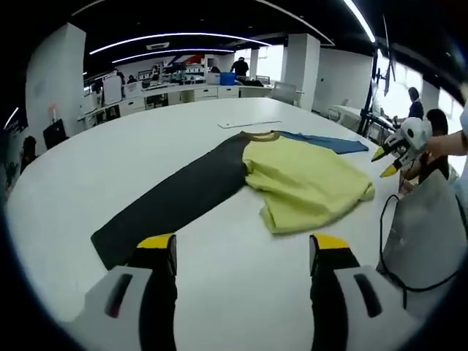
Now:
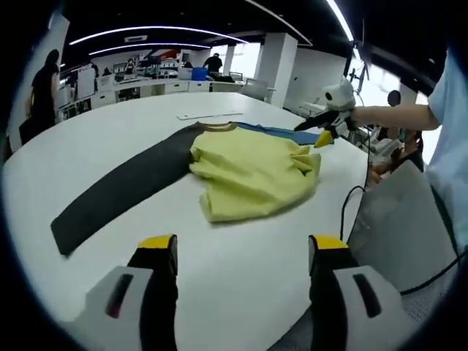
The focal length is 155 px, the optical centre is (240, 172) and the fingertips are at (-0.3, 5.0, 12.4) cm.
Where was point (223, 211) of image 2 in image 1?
[285, 224]
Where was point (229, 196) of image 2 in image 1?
[286, 208]
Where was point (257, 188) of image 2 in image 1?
[311, 200]
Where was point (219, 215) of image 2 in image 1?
[282, 227]
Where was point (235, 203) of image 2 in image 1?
[293, 215]
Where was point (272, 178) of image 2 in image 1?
[323, 190]
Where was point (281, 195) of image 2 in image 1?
[332, 207]
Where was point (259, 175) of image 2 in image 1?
[312, 187]
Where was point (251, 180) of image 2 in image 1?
[305, 193]
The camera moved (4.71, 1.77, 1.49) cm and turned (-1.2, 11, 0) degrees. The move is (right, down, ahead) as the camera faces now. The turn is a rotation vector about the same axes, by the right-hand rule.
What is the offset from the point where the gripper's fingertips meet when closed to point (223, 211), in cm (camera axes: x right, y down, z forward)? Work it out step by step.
Same point in image 1: (285, 224)
Lens distortion: too large to triangulate
Depth by eye ≈ 20.4 cm
Right of the camera ≈ -2.4 cm
Down from the camera ≈ 5.4 cm
Offset = (right, down, depth) − fingertips = (-2.4, 5.4, 20.4) − (-0.3, 5.0, 12.4) = (-2.1, 0.4, 8.0) cm
Between the fingers? no
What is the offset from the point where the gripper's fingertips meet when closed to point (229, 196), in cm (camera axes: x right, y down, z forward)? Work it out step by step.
Same point in image 1: (286, 208)
Lens distortion: too large to triangulate
Depth by eye ≈ 23.3 cm
Right of the camera ≈ -1.8 cm
Down from the camera ≈ 3.7 cm
Offset = (right, down, depth) − fingertips = (-1.8, 3.7, 23.3) − (-0.3, 5.0, 12.4) = (-1.5, -1.3, 10.9) cm
Between the fingers? no
